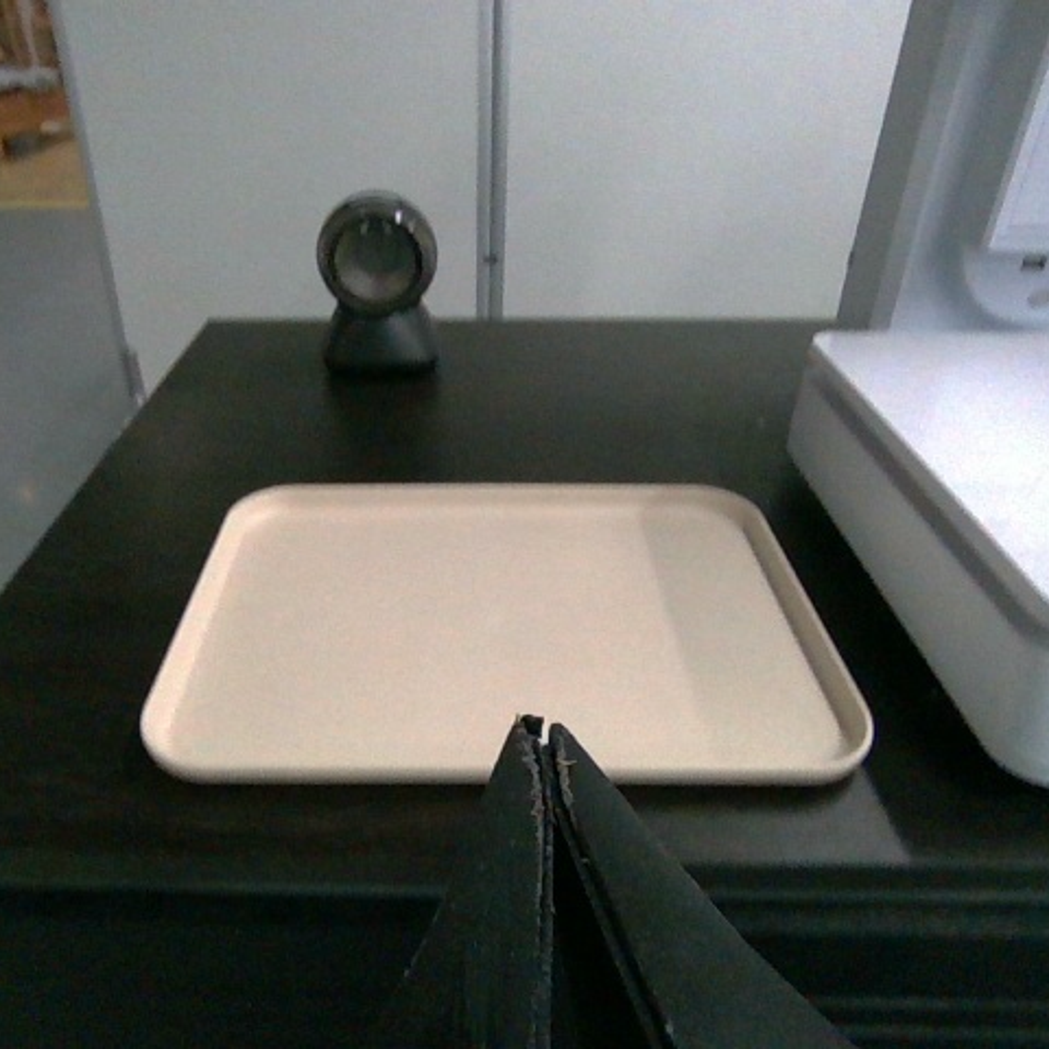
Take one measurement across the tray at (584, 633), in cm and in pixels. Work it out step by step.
Real span ~ 30.8 cm
Endpoints: (178, 632), (825, 635)
Apparent span = sqrt((825 - 178)**2 + (635 - 632)**2) = 647 px
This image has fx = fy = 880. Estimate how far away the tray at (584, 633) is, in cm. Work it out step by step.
Depth = focal length * real span / apparent span = 880 * 30.8 / 647 = 41.9 cm
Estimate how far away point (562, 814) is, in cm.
8.2
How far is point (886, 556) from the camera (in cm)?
42.1
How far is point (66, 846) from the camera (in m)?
0.334
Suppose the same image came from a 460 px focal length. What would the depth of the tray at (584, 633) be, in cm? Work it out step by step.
Depth = focal length * real span / apparent span = 460 * 30.8 / 647 = 21.9 cm
